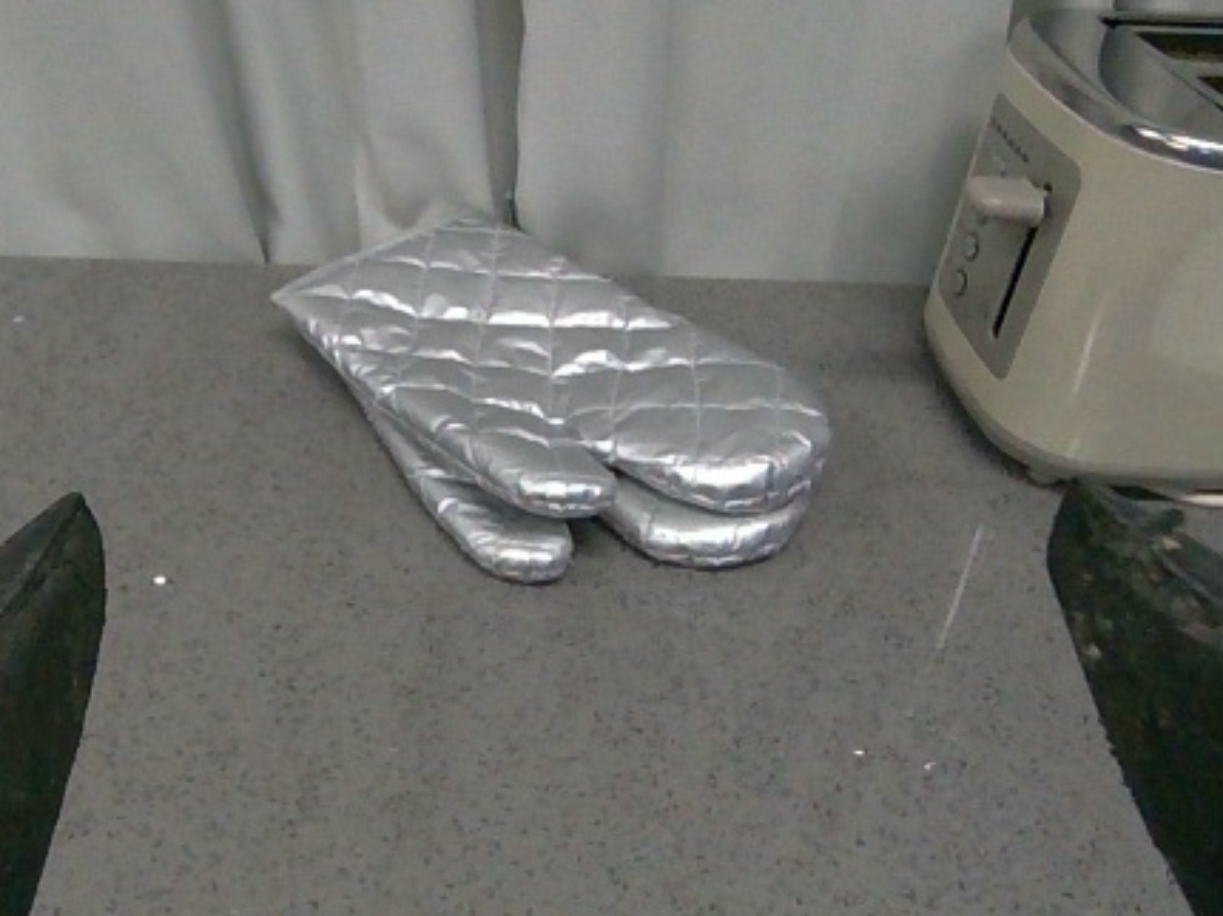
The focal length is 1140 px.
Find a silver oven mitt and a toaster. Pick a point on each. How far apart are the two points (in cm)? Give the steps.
Silver oven mitt: pixel (524, 388), depth ≈ 53.7 cm
Toaster: pixel (1150, 294), depth ≈ 46.2 cm
Difference in the image plane ≈ 25.6 cm
Depth difference = 53.7 - 46.2 = 7.5 cm
Distance = √(difference in the image plane² + depth difference²) = √(25.6² + 7.5²) = 26.7 cm
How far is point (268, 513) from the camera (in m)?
0.506
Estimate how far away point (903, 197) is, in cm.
65.1
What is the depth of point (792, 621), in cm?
46.1
